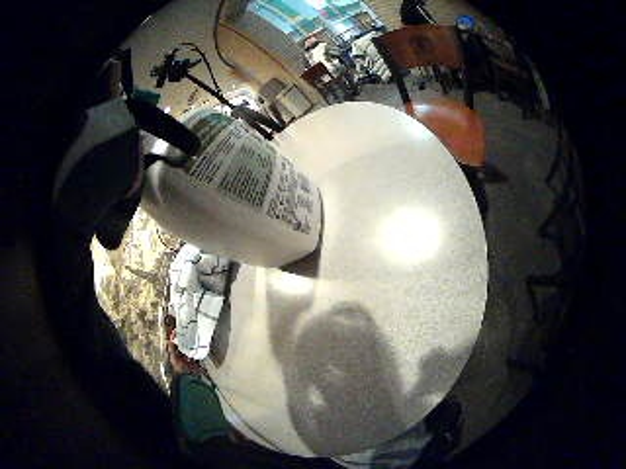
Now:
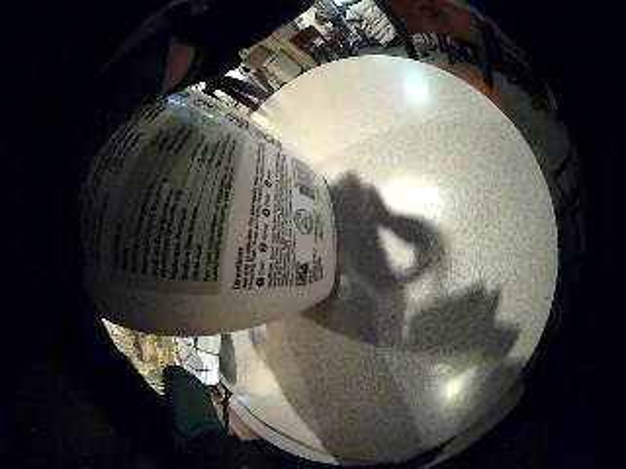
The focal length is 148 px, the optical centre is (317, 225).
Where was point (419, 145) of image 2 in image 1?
[369, 156]
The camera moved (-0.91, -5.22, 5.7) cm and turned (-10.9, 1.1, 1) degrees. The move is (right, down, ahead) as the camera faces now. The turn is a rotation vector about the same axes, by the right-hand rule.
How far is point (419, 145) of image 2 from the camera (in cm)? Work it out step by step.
In image 1: (369, 156)
Lens distortion: too large to triangulate
Estimated depth ≈ 6.7 cm
